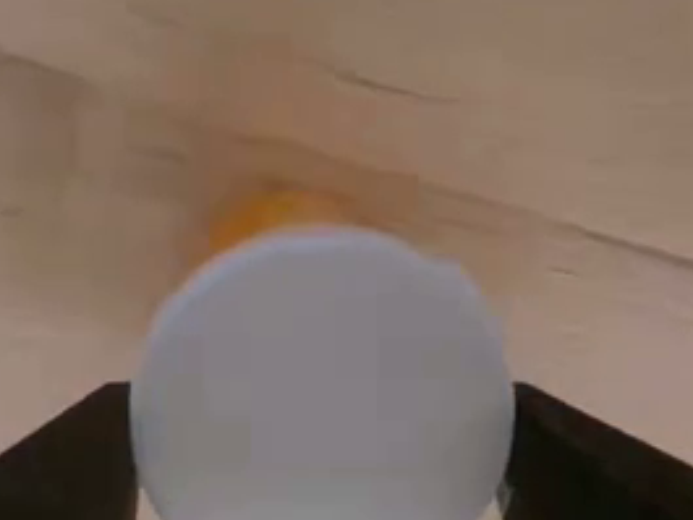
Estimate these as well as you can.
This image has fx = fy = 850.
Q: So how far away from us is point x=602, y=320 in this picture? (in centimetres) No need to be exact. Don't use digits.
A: seventeen centimetres
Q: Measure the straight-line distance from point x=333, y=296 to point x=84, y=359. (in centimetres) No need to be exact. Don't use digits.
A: eight centimetres
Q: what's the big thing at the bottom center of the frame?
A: a pale round object, maybe a lid
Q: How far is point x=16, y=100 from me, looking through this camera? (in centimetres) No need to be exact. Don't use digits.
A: fifteen centimetres
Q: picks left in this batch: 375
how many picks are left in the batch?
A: 375 picks
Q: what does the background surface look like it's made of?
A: It looks like light-colored wood.
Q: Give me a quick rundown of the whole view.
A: A large pale grey-white round object fills the lower middle, with dark gripper parts on either side of it. Behind it is a light wooden surface with a few darker lines, and a blurry orange patch peeks out just above the round object.
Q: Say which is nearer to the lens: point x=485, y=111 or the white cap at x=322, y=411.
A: the white cap at x=322, y=411
